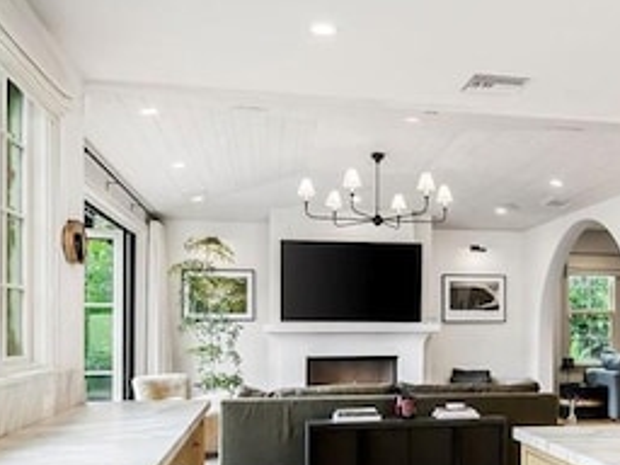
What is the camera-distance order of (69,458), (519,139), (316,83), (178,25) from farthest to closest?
(519,139)
(316,83)
(178,25)
(69,458)

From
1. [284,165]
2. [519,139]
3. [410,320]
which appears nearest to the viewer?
[519,139]

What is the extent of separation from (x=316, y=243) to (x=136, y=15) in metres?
5.99

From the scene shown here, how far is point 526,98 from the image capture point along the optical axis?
4602 millimetres

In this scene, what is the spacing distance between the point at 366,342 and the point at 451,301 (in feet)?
5.31

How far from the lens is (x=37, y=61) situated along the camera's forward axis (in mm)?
3650

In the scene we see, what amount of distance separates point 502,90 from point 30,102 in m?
2.42

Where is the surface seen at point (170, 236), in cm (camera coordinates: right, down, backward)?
(-165, 8, -1024)

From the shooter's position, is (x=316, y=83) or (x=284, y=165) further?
(x=284, y=165)

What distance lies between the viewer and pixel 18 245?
367 centimetres

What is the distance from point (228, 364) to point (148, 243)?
1.70 metres

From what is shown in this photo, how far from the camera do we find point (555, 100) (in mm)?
4612

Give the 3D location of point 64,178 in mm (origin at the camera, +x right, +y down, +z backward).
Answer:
(-1136, -240, -4077)

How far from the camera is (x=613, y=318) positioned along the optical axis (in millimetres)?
11163

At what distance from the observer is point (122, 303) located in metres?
8.75

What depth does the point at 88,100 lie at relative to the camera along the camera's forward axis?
17.2ft

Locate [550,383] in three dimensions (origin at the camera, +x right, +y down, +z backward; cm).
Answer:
(312, 195, -965)

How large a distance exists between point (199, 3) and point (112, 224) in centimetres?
523

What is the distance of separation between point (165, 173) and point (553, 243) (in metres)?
4.87

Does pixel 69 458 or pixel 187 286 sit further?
pixel 187 286

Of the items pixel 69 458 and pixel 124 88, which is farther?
pixel 124 88

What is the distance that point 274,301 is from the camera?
9586mm

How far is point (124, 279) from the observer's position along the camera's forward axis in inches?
352
